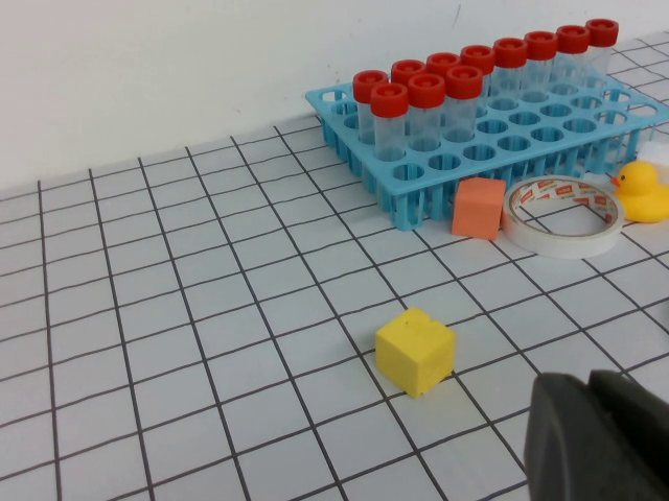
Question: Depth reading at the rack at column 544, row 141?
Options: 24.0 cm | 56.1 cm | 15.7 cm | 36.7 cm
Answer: 56.1 cm

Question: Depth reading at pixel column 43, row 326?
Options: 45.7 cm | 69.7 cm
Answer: 45.7 cm

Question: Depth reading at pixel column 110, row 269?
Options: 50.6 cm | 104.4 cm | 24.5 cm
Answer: 50.6 cm

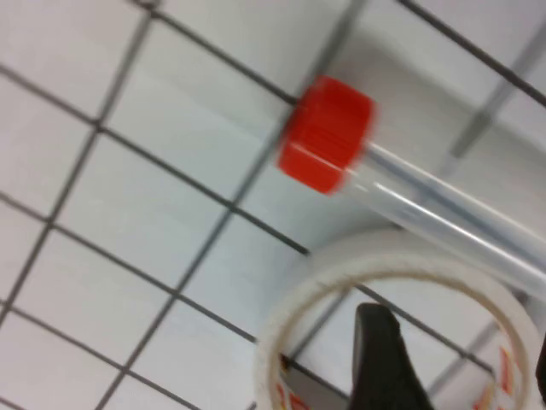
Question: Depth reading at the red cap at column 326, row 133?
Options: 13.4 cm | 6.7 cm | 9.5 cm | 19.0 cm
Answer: 13.4 cm

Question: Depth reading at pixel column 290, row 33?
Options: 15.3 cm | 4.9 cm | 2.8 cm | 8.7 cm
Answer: 15.3 cm

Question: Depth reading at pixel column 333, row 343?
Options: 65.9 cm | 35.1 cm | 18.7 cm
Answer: 18.7 cm

